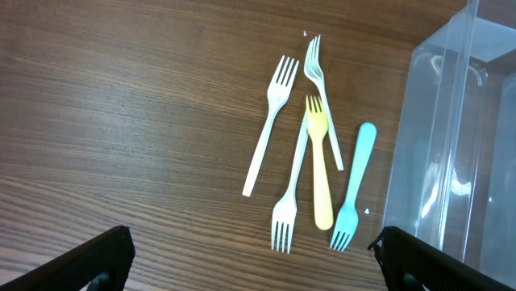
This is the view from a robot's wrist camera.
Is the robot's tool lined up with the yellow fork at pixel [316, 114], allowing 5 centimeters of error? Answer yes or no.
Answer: No
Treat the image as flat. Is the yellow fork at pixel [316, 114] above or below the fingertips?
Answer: Above
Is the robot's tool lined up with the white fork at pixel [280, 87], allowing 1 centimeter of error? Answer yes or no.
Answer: No
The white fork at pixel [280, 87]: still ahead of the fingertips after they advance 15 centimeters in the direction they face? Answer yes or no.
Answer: Yes
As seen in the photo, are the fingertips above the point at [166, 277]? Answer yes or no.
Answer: Yes
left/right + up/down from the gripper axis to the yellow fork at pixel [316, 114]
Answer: 7.0 centimeters right, then 3.3 centimeters down
